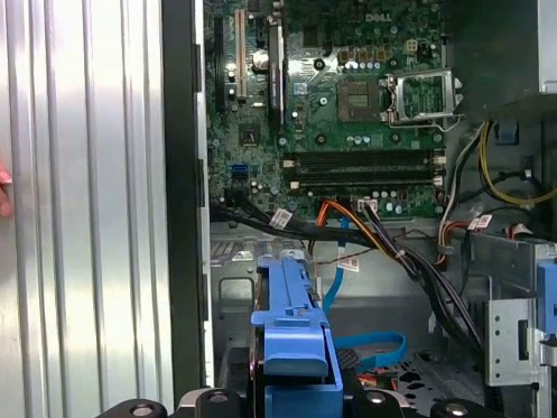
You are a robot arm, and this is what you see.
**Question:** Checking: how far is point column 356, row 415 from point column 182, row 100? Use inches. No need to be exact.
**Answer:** 9in or so.

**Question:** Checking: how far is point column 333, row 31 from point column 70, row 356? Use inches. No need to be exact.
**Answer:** 17in or so.

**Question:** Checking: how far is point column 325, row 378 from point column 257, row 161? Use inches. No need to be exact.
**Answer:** 13in or so.

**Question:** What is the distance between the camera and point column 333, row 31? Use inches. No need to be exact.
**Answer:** Close to 18in.

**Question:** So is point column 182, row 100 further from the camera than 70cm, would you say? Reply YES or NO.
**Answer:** NO

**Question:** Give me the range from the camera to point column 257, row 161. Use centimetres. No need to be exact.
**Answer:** 45cm from the camera.

